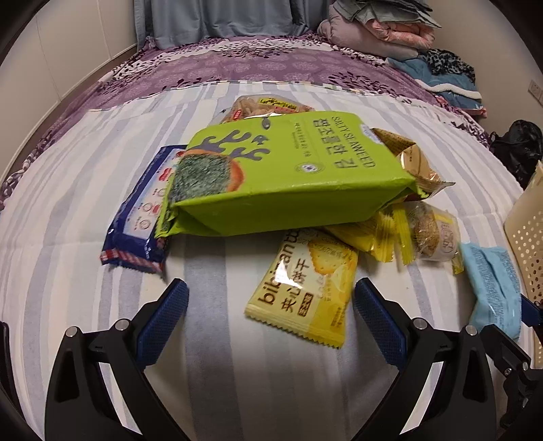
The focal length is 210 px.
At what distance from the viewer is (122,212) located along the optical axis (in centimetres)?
11.8

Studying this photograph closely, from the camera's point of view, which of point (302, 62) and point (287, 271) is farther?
point (302, 62)

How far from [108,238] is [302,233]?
0.13 metres

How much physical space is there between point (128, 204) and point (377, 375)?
0.19 meters

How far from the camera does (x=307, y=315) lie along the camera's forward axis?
0.10m

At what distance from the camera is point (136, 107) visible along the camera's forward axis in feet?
1.25

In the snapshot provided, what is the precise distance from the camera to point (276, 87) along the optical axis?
16.75 inches

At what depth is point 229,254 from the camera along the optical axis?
128 millimetres

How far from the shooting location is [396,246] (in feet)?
0.42

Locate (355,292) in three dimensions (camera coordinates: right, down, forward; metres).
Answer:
(0.050, 0.041, 0.110)

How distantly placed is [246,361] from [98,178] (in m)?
0.23

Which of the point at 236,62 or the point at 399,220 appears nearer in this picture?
the point at 399,220

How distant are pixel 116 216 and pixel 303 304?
0.13 metres

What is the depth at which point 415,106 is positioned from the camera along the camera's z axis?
1.559 ft

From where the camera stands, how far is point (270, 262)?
12.6cm

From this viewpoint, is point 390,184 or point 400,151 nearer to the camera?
point 390,184

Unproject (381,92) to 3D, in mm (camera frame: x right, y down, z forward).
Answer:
(354, -410, 494)

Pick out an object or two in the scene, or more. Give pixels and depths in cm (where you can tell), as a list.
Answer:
- green seaweed bag (288, 172): 9.5 cm
- clear-wrapped round cake (430, 234)
- gold-brown pack (411, 162): 11.7 cm
- yellow biscuit packet (305, 288): 10.7 cm
- dark blue wrapper (143, 217): 11.6 cm
